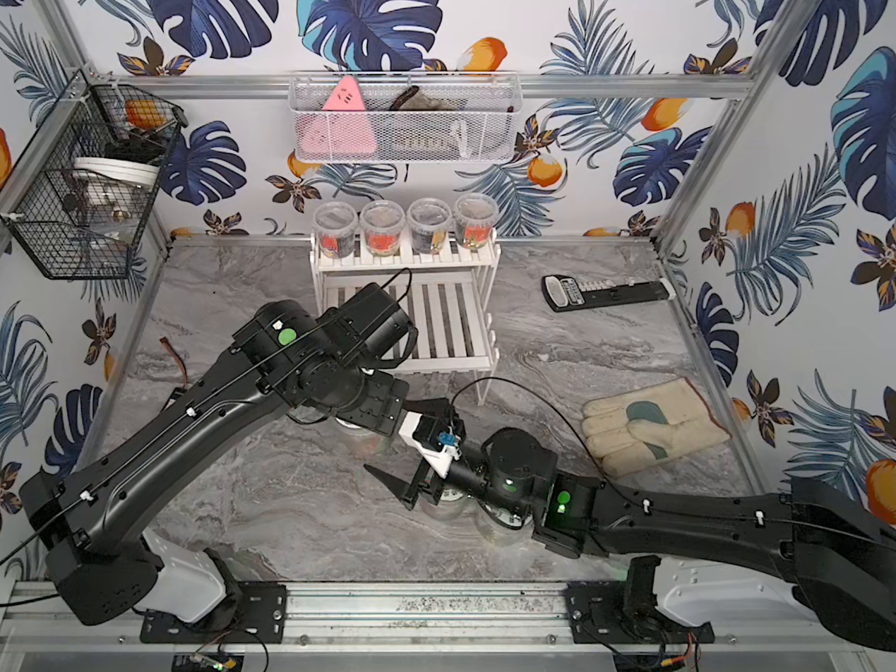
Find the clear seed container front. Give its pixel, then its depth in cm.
(382, 221), 79.4 cm
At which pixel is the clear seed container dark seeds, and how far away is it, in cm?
(430, 217), 80.9 cm
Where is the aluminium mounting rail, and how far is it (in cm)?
(322, 613), 77.4 cm
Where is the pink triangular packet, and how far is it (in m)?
(332, 133), 0.893 m
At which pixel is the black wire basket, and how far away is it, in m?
(75, 207), 0.945 m
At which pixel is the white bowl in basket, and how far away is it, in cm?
(128, 171), 81.4 cm
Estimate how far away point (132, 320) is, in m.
1.153
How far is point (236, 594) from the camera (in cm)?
65.7
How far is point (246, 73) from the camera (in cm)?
93.9
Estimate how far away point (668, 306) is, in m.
1.135
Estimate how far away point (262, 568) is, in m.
0.804
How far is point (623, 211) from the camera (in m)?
1.229
